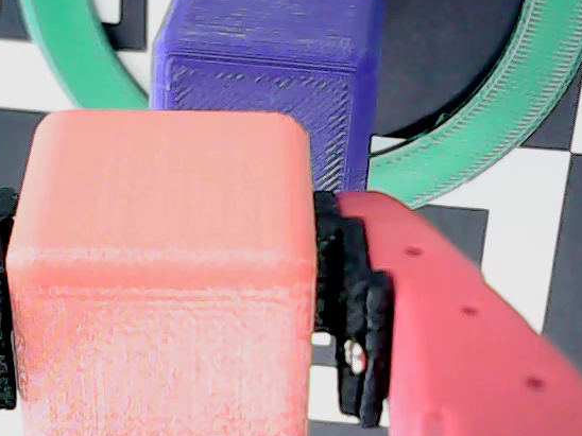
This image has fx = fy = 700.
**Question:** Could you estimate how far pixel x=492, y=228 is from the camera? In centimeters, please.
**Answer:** 12.3 cm.

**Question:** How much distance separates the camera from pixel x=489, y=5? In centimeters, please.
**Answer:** 11.0 cm.

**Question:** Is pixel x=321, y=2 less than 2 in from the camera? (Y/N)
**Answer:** N.

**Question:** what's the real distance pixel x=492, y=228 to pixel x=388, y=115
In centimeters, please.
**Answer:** 2.8 cm.

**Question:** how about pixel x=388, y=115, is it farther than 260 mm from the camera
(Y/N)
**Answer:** N.

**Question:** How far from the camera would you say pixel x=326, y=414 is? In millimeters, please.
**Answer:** 141 mm.

